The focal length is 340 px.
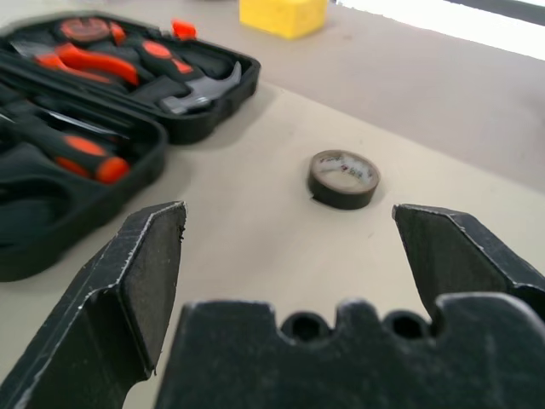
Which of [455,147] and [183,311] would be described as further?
[455,147]

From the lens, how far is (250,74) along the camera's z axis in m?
0.327

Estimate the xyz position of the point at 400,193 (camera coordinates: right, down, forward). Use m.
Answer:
(0.101, -0.007, 0.259)

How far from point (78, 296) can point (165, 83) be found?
281mm

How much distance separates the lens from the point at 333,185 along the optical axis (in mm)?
243

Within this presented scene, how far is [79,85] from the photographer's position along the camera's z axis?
277 millimetres

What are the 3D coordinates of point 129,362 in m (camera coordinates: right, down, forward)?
(-0.027, 0.031, 0.064)

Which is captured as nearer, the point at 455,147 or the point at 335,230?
the point at 335,230

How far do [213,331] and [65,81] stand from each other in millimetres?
305

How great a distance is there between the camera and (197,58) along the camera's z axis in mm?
344

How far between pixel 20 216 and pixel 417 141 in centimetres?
31.5

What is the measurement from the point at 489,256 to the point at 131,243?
0.070 m

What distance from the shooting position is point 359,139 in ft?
1.019

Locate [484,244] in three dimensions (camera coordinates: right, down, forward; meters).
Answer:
(0.043, 0.008, 0.067)

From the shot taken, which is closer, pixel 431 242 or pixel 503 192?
pixel 431 242

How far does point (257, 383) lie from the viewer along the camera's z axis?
0.040 metres

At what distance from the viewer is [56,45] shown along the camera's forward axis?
0.336m

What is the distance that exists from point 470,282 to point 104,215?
20.0 centimetres

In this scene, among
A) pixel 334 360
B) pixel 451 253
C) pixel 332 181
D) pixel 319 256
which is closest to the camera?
pixel 334 360

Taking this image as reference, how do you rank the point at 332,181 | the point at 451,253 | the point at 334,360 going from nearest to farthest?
the point at 334,360
the point at 451,253
the point at 332,181

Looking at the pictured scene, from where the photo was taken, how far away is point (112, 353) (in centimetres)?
6.0

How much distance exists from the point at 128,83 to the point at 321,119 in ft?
0.602

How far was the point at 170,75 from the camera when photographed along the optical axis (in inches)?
12.36
